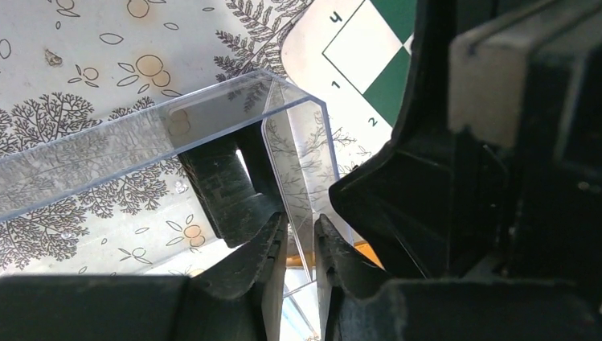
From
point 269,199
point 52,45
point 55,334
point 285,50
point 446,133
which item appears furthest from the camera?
point 269,199

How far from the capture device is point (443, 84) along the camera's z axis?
0.060m

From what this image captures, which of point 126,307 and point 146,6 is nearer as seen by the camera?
point 126,307

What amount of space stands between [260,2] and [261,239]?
116 mm

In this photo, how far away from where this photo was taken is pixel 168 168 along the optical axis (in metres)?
0.183

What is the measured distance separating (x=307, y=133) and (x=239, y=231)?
0.070 m

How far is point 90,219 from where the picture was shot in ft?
0.586

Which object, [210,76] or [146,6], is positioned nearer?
[146,6]

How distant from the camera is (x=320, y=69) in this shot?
0.189m

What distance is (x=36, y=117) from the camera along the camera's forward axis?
0.496 feet

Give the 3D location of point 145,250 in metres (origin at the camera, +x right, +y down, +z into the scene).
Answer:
(-0.090, 0.046, 0.198)

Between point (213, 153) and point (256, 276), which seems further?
point (213, 153)

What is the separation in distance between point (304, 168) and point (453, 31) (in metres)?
0.167

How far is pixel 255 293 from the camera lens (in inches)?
2.83

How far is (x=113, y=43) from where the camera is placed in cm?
15.0

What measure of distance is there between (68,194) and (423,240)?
0.111 m

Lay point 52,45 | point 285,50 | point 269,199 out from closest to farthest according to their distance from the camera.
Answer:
point 52,45 → point 285,50 → point 269,199

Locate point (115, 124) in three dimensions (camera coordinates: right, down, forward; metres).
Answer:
(-0.087, -0.022, 0.163)

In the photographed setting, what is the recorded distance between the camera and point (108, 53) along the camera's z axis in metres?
0.151

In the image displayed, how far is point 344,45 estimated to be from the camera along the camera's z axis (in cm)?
18.9

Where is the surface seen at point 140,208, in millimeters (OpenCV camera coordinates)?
(-87, 21, 186)

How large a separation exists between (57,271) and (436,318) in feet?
0.701

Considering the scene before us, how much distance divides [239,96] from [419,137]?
0.100 m
